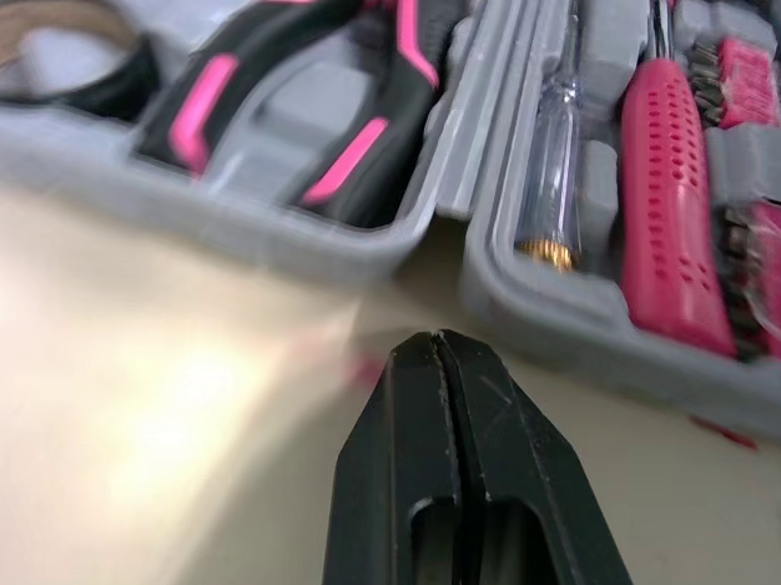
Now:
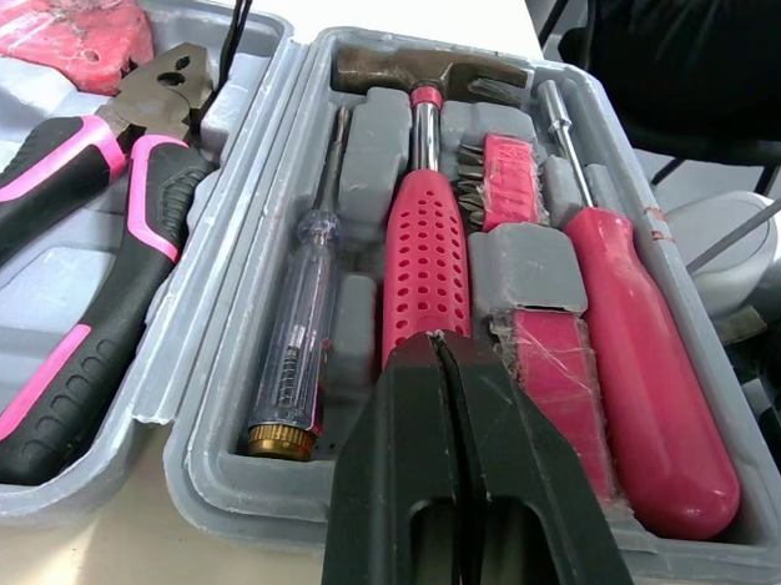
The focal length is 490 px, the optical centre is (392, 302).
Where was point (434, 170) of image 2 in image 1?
[672, 61]
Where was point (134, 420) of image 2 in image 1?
[436, 206]
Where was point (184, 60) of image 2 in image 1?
out of view
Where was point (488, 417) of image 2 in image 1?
on the gripper
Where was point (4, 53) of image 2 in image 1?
out of view
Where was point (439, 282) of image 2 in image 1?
[689, 159]
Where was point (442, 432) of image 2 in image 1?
on the gripper
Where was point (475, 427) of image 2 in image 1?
on the gripper
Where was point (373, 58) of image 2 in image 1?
out of view
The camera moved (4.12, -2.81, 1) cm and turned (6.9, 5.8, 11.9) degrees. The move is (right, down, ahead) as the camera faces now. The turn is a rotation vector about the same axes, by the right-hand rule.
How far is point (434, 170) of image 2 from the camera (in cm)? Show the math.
In image 1: (672, 61)
Lens distortion: small
Corrected for the turn = (672, 61) rotated by (-6.9, -5.8, -11.9) degrees = (554, 97)
Disparity in x = 554 - 434 = 120 px
Pixels from centre = 554 - 392 = 162 px
Depth = (focal length · move right - pixels from centre · move ahead) / disparity = (490 · 4.12 - 162 · 1) / 120 = (2018.8 - 162) / 120 = 1856.8 / 120 = 15.5 cm
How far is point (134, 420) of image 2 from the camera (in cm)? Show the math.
In image 1: (436, 206)
Lens distortion: small
Corrected for the turn = (436, 206) rotated by (-6.9, -5.8, -11.9) degrees = (372, 264)
Disparity in x = 372 - 134 = 238 px
Pixels from centre = 372 - 392 = -20 px
Depth = (focal length · move right - pixels from centre · move ahead) / disparity = (490 · 4.12 - (-20) · 1) / 238 = (2018.8 - (-20)) / 238 = 2038.8 / 238 = 8.6 cm
